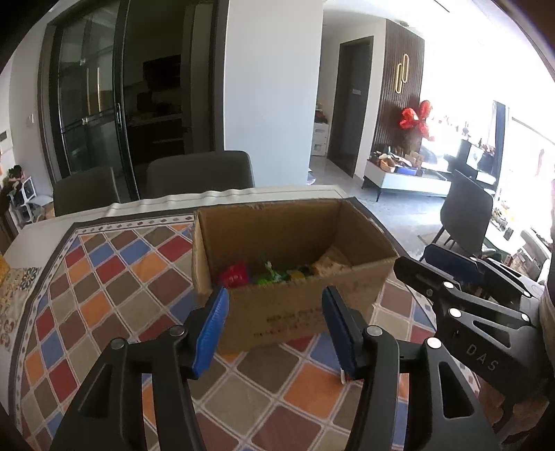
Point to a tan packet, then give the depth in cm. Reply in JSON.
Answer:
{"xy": [330, 264], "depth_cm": 34.3}

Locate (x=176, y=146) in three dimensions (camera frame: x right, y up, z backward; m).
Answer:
(-1.494, 1.356, -2.804)

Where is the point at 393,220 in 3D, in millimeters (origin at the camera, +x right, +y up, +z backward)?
(1226, 157, -1965)

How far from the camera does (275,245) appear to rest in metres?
0.346

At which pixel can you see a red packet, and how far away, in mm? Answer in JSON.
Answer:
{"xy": [235, 274], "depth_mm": 320}

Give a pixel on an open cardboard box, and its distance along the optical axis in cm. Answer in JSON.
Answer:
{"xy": [305, 312], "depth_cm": 23.1}

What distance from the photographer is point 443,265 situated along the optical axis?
5.42 inches

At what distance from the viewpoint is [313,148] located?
3388 mm

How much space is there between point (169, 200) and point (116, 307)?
392 millimetres

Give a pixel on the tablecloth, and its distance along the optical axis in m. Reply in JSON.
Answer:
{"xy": [104, 278], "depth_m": 0.340}

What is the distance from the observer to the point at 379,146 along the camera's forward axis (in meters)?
2.227

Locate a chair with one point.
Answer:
(467,215)

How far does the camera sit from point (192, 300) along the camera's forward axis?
33.3cm

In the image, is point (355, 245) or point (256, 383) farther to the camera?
point (355, 245)

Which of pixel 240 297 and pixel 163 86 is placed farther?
pixel 163 86

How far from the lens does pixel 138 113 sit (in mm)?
2487

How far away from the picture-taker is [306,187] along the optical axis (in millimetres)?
709

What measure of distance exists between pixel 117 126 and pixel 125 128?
0.228 ft

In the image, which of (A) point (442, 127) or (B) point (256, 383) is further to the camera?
(A) point (442, 127)

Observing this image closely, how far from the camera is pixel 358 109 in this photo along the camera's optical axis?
254.7 cm

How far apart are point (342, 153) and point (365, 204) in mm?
1466

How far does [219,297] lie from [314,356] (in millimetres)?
233
